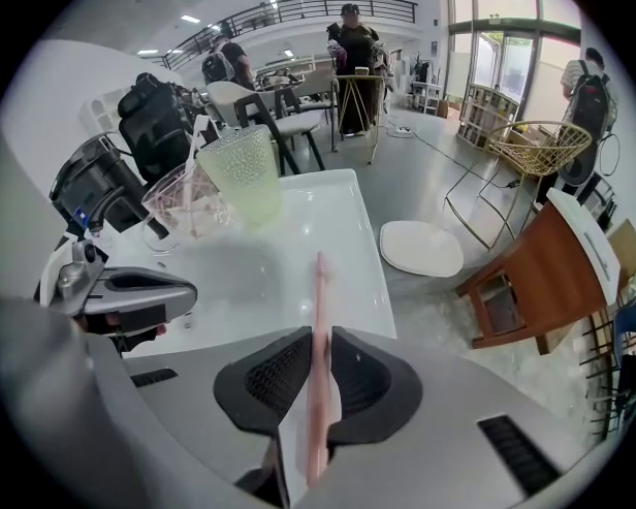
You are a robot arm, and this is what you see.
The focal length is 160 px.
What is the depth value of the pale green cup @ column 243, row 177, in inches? 5.2 inches
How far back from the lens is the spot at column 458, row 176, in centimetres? 94.6 centimetres
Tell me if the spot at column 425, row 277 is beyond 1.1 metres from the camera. No
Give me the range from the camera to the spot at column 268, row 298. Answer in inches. 5.2 inches
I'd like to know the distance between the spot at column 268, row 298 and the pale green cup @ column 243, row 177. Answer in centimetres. 11.6 centimetres
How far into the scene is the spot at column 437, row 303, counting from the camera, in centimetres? 74.7 centimetres
